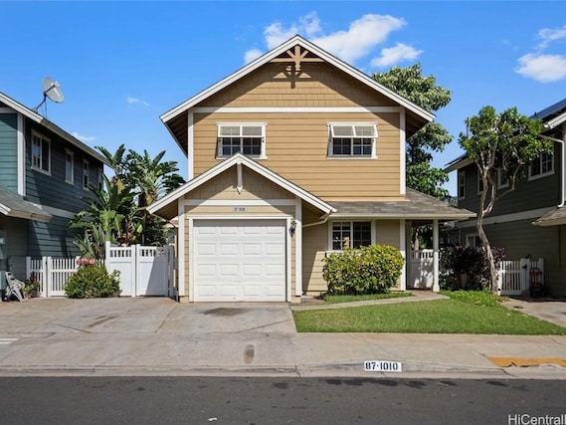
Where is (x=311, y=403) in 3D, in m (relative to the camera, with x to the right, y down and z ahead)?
(0.35, 2.35, 6.75)

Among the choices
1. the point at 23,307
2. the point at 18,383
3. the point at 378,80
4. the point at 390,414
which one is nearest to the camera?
the point at 390,414

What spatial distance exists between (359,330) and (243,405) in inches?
202

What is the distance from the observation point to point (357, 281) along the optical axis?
51.5ft

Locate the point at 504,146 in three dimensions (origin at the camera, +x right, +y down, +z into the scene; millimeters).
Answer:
(6872, -2036, 17101)

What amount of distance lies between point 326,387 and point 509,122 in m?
12.5

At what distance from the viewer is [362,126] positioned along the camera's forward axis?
1811 centimetres

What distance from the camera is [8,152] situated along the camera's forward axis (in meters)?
17.5

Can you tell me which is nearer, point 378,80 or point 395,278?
point 395,278

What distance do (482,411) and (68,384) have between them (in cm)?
550

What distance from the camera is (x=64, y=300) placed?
16.0m

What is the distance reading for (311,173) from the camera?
18.1 m

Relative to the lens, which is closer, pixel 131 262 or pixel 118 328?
pixel 118 328

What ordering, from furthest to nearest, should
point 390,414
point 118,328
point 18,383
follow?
point 118,328 > point 18,383 > point 390,414

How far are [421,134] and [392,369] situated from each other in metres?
23.3

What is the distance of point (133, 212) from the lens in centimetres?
2078

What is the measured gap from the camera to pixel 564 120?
695 inches

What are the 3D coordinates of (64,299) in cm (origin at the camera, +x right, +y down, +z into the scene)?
(-658, 260, 1632)

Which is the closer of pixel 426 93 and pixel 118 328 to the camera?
pixel 118 328

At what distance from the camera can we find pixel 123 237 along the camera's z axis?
21078 mm

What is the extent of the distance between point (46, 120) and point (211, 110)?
17.8 feet

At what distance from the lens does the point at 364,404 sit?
22.1ft

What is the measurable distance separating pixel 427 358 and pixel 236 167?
26.1 feet
